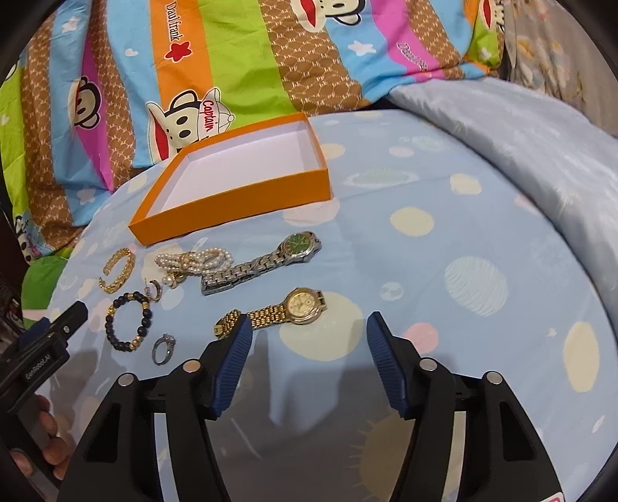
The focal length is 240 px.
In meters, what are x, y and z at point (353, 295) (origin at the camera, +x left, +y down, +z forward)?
(-0.026, 0.022, 0.144)

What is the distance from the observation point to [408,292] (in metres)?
0.138

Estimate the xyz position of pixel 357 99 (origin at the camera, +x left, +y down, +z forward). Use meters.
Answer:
(-0.091, -0.310, 0.380)

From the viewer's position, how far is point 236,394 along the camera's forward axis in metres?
0.116

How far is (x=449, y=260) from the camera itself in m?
0.146

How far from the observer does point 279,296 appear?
155 millimetres

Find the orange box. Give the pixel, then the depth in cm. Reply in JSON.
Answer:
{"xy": [236, 201], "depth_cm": 20.0}

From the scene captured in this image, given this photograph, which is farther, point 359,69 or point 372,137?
point 359,69

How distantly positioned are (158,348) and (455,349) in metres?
0.195

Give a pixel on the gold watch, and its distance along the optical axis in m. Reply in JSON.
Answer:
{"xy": [278, 311], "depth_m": 0.143}

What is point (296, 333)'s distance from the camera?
0.135 meters

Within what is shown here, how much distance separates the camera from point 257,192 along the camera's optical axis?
19.8 centimetres

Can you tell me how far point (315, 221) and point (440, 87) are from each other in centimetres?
43.9

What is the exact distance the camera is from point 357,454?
86 mm

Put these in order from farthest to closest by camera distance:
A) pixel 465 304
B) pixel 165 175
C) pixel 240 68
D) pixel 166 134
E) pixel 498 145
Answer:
pixel 166 134 → pixel 240 68 → pixel 165 175 → pixel 498 145 → pixel 465 304

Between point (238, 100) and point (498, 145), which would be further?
point (238, 100)

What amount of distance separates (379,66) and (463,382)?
1.901 ft

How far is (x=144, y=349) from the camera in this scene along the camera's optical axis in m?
0.141

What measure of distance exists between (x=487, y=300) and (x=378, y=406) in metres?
0.094

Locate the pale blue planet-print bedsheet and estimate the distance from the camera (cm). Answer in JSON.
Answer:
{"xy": [444, 193], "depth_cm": 19.1}
